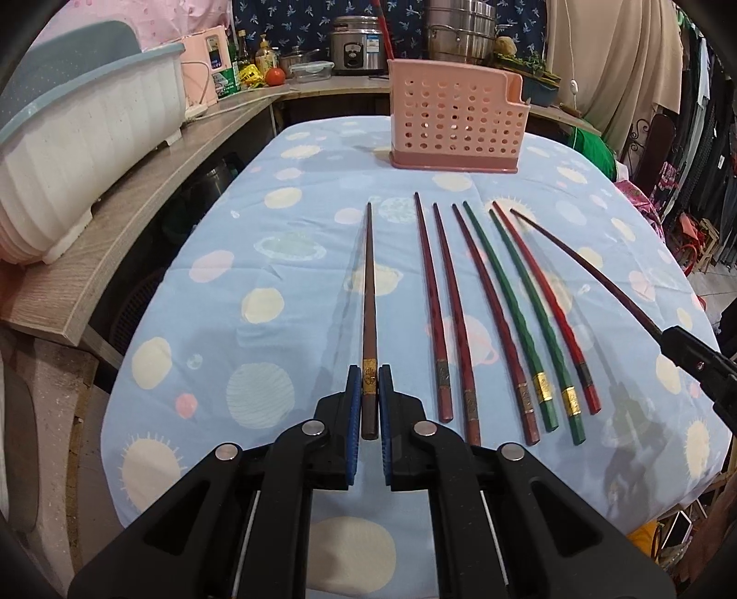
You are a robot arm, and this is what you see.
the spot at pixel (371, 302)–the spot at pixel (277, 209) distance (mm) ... 174
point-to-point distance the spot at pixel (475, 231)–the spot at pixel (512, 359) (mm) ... 137
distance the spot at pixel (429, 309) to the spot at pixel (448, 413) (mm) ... 78
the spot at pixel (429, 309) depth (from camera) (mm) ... 203
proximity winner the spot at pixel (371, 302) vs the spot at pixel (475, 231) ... spot at pixel (371, 302)
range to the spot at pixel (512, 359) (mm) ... 170
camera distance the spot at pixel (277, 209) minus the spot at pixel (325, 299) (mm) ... 79
